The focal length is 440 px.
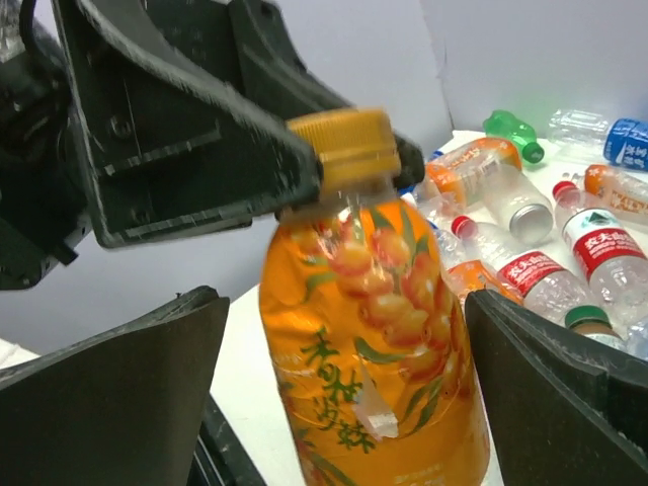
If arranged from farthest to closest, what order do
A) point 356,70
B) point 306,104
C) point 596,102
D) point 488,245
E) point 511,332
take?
point 356,70 → point 596,102 → point 488,245 → point 306,104 → point 511,332

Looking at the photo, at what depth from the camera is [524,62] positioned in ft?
2.35

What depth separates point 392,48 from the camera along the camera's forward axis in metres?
0.82

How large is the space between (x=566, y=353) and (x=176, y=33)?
0.568 feet

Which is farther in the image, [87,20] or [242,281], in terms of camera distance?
[242,281]

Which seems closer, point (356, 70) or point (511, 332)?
point (511, 332)

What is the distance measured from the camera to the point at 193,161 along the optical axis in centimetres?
13.6

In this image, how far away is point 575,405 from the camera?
7.5 centimetres

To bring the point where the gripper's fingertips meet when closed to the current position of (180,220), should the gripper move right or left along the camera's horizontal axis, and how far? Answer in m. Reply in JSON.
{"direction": "left", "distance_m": 0.051}

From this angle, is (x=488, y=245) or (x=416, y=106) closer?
(x=488, y=245)

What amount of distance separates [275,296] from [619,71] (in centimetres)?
70.2

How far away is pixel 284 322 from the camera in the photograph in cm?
11.9

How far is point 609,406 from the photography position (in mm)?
65

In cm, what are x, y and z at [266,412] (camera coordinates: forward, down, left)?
(52.7, 20.2, 6.7)

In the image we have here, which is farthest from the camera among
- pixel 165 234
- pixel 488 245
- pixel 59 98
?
pixel 488 245

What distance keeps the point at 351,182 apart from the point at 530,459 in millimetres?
77

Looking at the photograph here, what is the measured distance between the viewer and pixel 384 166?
116 mm

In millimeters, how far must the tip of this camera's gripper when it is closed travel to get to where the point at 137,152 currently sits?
85

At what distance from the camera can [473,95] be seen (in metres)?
0.85

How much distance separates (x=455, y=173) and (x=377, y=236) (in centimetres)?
59.7

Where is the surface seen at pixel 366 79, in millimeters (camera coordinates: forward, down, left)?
(811, -304, -79)

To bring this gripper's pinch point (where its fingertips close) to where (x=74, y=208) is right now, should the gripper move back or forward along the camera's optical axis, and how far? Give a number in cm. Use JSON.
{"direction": "forward", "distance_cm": 9.9}

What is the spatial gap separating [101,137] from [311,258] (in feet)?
0.28

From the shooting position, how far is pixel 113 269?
2.217 ft

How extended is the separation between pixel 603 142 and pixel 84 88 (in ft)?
2.32

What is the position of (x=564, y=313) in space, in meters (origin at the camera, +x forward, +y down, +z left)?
(0.428, 0.071, -0.244)

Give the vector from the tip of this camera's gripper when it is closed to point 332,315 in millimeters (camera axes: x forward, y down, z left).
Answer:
(-38, 0, 5)
